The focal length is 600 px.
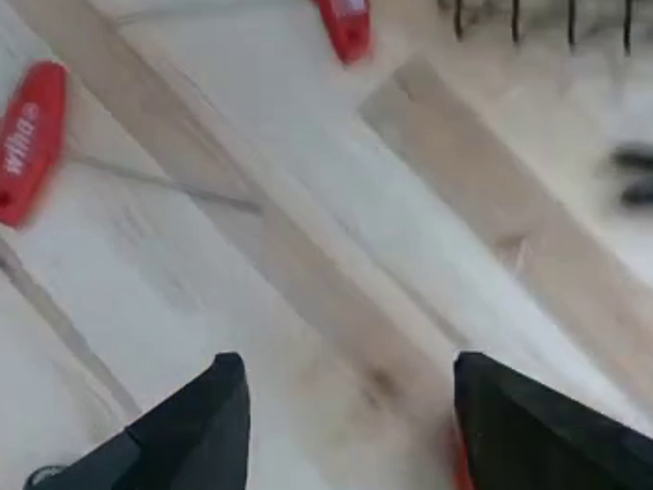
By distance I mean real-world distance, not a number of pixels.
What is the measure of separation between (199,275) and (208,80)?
0.095 meters

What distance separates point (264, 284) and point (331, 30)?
128 mm

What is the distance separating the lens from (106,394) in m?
0.269

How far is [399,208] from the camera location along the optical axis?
0.292 metres

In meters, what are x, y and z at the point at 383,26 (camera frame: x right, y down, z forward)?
(0.028, -0.108, 0.305)

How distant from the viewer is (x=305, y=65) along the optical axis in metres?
0.299

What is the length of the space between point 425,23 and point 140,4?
0.142 meters

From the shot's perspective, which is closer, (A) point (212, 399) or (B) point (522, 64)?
(A) point (212, 399)

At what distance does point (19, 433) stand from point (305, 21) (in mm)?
238

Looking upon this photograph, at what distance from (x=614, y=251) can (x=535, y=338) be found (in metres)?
0.059

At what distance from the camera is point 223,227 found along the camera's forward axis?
0.932 ft

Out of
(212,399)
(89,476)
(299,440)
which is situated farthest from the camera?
(299,440)

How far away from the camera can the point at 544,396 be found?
8.4 centimetres

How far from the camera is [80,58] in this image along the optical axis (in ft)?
0.952

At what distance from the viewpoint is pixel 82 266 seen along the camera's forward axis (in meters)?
0.276

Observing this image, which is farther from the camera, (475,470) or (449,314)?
(449,314)

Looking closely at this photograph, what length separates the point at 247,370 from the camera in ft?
0.904

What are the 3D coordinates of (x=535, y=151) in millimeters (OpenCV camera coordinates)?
(102, -46, 302)

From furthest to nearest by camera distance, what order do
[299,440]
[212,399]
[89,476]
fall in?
1. [299,440]
2. [212,399]
3. [89,476]

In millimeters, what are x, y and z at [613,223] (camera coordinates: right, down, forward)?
(140, -10, 299)

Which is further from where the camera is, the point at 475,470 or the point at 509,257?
the point at 509,257

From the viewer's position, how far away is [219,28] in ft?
0.977

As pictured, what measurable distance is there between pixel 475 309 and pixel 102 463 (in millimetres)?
244
